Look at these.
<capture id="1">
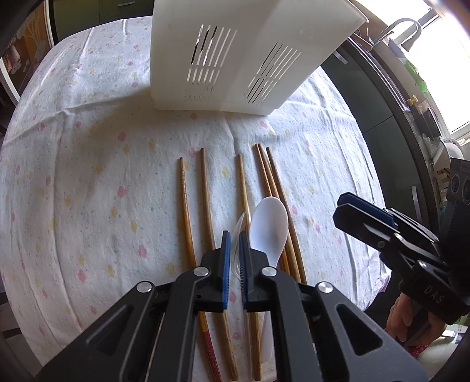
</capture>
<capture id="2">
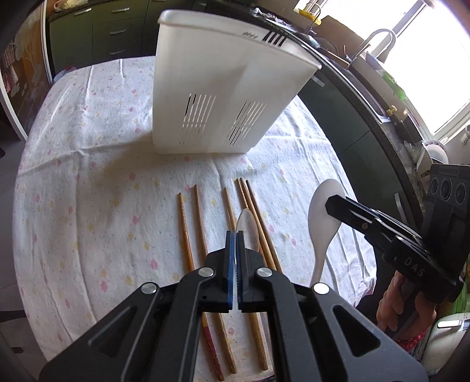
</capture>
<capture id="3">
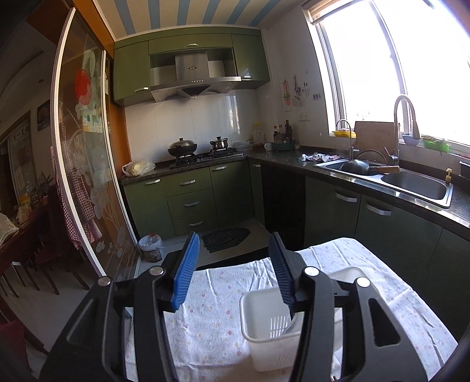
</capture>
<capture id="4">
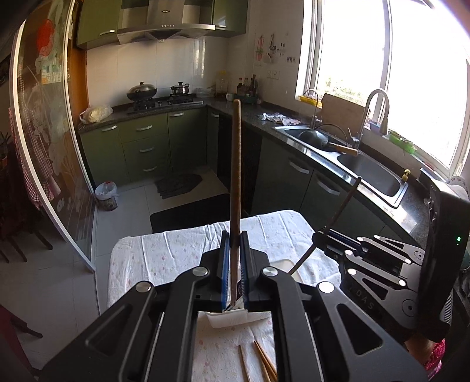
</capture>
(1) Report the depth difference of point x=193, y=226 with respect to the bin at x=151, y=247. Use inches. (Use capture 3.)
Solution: About 12.8 inches.
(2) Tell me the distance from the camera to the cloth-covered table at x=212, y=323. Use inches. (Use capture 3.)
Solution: About 10.7 inches.
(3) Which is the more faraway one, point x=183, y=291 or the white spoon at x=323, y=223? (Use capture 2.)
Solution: The white spoon at x=323, y=223.
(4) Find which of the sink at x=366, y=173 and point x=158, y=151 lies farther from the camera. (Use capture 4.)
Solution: Point x=158, y=151.
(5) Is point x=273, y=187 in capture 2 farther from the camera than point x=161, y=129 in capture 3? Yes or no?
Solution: No.
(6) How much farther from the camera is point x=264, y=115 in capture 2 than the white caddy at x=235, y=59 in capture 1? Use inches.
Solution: 2.9 inches.
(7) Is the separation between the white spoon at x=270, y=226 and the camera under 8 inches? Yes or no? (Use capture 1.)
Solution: Yes.
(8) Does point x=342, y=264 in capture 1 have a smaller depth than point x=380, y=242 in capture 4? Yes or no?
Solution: No.
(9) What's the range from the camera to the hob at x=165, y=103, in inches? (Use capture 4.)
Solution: About 60.9 inches.
